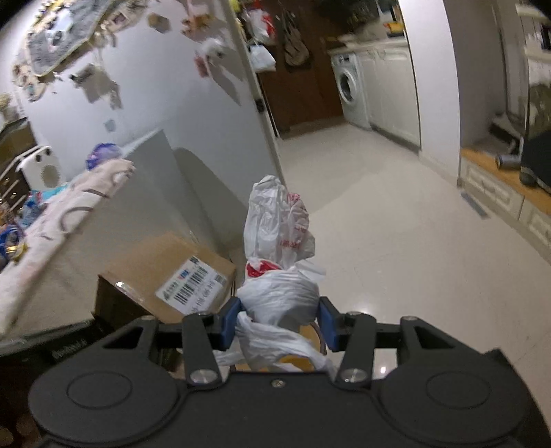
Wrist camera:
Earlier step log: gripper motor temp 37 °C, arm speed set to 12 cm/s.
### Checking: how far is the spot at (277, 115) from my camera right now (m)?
2.94 m, roughly.

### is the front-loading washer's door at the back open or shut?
shut

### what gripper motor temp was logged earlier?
The gripper motor temp was logged as 37 °C.

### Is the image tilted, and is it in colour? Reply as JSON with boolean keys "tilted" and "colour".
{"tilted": true, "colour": true}

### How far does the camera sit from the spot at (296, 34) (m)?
It's 2.34 m away.

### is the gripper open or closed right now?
partly open, around something

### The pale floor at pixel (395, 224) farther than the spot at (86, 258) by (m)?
My estimate is 0.87 m.

